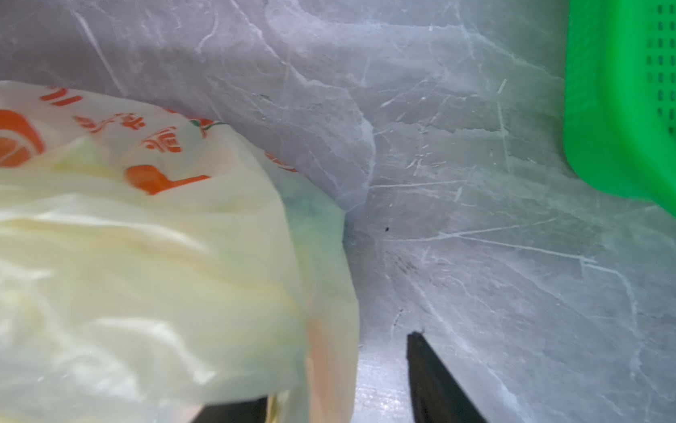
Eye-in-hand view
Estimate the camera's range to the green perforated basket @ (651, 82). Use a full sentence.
The distance from the camera to the green perforated basket @ (651, 82) comes out to 97 mm.

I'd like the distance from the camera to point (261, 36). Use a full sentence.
The distance from the camera to point (261, 36) comes out to 237 mm.

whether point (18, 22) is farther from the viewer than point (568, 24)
yes

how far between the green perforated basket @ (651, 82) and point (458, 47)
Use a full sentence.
The distance separating the green perforated basket @ (651, 82) and point (458, 47) is roughly 134 mm.

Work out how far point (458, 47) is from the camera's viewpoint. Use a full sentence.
The distance from the camera to point (458, 47) comes out to 205 mm.

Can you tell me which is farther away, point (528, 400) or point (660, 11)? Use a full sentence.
Looking at point (528, 400) and point (660, 11), the one further back is point (528, 400).

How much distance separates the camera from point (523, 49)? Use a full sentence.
Seen from the camera, point (523, 49) lies at a depth of 197 mm.

